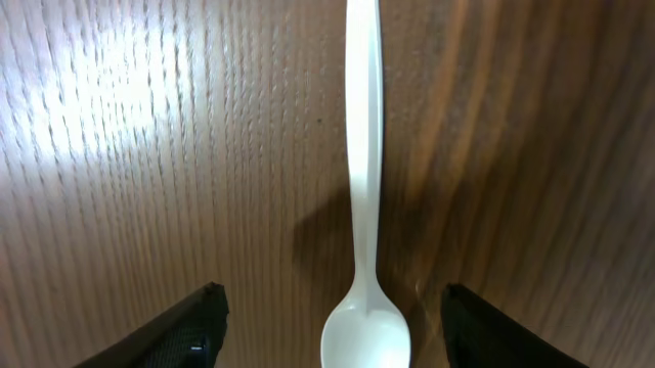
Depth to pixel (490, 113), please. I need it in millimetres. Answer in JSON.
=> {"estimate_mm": 113}
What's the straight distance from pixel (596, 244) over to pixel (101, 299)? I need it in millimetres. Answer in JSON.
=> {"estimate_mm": 206}
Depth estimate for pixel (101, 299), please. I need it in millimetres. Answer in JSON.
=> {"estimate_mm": 141}
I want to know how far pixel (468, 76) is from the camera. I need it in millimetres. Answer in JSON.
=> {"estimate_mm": 108}
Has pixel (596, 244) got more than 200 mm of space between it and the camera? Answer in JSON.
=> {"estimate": false}
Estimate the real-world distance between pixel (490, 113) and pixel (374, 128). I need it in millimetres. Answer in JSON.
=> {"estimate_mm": 40}
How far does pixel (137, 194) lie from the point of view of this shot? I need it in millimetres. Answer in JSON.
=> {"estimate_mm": 124}
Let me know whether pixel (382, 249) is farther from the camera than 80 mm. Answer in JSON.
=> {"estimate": true}
